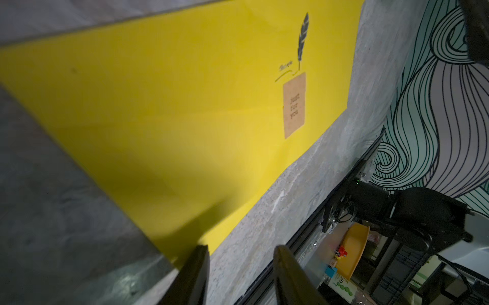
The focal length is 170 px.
finger-to-yellow envelope located at (155, 95) gap:
8.4 centimetres
